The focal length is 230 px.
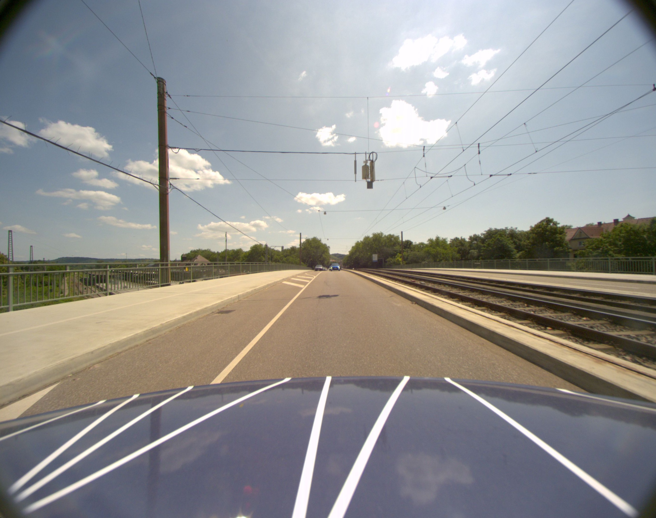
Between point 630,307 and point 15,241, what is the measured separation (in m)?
83.1

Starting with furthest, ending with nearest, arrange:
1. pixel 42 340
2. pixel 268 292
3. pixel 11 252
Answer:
pixel 11 252, pixel 268 292, pixel 42 340

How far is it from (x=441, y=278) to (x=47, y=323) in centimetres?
1701

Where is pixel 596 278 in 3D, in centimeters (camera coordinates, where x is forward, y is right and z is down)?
(1448, 1682, 105)

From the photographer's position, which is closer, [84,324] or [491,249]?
[84,324]

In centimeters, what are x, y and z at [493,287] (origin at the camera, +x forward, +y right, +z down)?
(1020, 728, 114)

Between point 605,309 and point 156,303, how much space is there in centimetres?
1335

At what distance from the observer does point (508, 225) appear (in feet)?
243

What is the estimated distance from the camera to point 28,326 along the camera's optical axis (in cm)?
525

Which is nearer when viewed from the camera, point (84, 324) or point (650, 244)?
point (84, 324)

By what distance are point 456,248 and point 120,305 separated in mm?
85676

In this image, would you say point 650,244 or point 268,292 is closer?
point 268,292

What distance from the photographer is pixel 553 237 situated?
47.3 meters

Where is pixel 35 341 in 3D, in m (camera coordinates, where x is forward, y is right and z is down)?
(4.32, -5.52, 1.49)

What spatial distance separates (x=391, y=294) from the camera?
10160mm

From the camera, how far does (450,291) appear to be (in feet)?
32.7

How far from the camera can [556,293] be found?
8.84 m

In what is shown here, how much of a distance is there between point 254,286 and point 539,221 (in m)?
64.3

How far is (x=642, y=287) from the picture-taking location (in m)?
10.9

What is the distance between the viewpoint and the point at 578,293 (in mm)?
8153

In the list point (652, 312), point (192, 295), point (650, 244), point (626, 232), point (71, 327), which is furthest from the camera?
point (626, 232)

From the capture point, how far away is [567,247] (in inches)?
1805

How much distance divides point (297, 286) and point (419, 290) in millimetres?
7474
